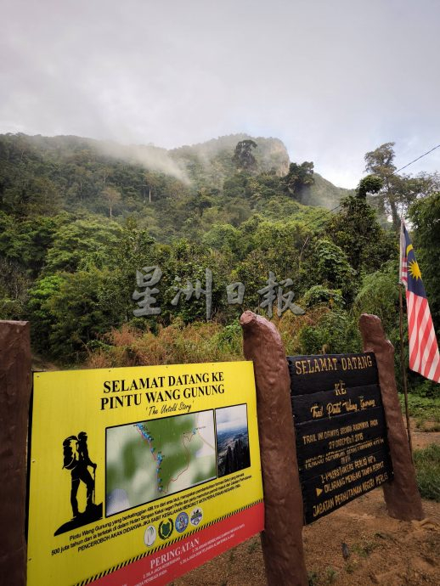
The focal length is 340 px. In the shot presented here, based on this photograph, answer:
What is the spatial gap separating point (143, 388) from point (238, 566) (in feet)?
6.62

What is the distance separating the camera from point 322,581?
7.86 feet

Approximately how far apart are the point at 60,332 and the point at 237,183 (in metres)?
44.2

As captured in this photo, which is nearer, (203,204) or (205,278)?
(205,278)

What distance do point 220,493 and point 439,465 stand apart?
3736mm

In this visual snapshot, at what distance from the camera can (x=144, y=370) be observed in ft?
5.93

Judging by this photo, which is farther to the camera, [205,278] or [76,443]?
[205,278]

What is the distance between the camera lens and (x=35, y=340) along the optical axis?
2033 centimetres

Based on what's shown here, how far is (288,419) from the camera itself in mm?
2348

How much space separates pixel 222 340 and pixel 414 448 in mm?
7672

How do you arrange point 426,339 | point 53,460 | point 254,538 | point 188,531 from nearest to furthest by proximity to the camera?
point 53,460 < point 188,531 < point 254,538 < point 426,339

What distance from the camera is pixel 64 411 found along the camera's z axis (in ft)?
4.85

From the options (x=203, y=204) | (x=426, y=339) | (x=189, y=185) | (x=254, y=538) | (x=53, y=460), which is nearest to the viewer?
(x=53, y=460)

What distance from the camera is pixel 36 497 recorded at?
1356 mm

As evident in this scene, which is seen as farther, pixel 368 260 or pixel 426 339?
pixel 368 260

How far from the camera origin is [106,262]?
900 inches

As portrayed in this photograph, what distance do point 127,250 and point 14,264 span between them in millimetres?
11771

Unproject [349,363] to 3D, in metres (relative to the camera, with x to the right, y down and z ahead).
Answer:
(1.19, 0.64, 3.08)

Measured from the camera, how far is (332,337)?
32.9 ft

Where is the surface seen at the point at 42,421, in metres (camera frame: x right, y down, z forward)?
(-0.75, 0.54, 1.41)

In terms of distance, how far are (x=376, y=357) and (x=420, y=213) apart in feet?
23.7

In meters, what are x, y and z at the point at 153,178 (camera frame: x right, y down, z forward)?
(-12.70, -21.77, 63.91)

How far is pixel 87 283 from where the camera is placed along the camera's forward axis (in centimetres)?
1905
